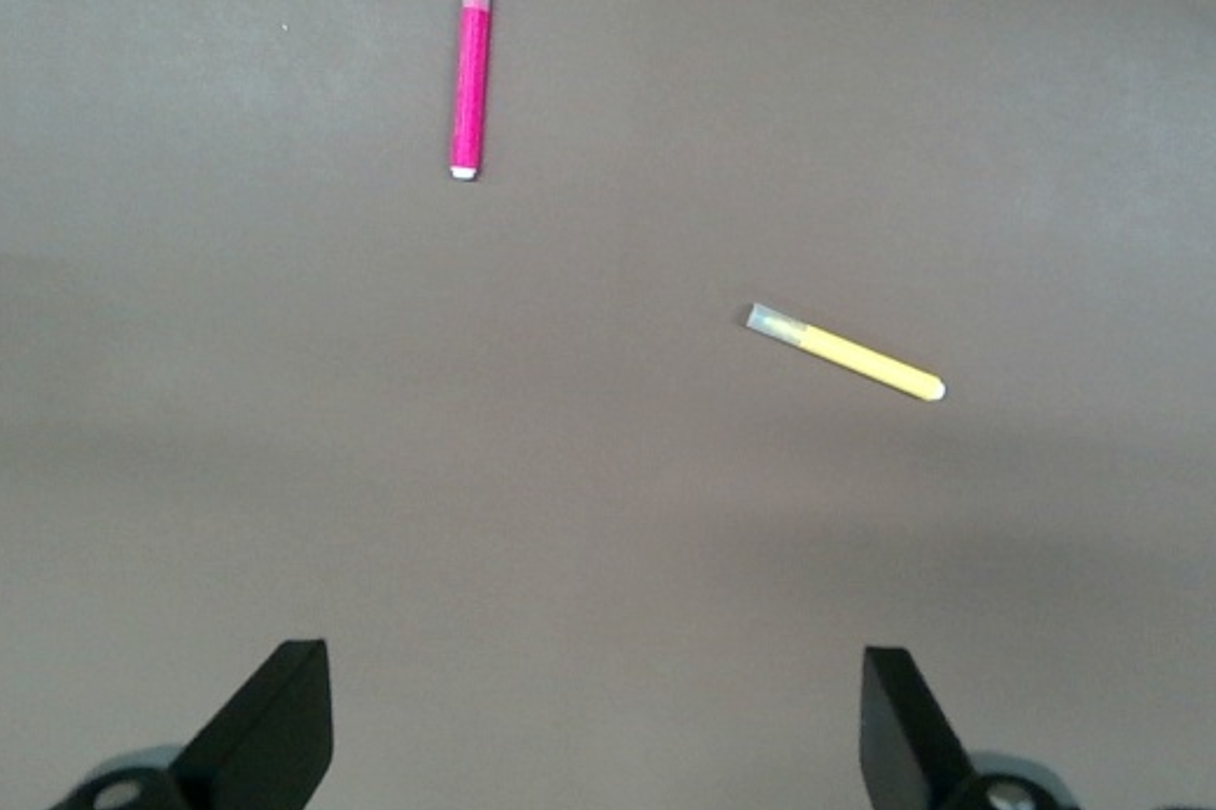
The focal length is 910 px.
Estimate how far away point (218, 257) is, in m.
0.55
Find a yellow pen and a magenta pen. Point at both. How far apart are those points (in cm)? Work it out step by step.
Yellow pen: pixel (843, 353), depth ≈ 57.1 cm
Magenta pen: pixel (472, 64), depth ≈ 53.2 cm
Difference in the image plane ≈ 28.4 cm
Depth difference = 57.1 − 53.2 = 3.9 cm
Total distance = √(difference in the image plane² + depth difference²) = √(28.4² + 3.9²) = 28.7 cm
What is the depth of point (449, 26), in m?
0.54
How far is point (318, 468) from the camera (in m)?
0.57
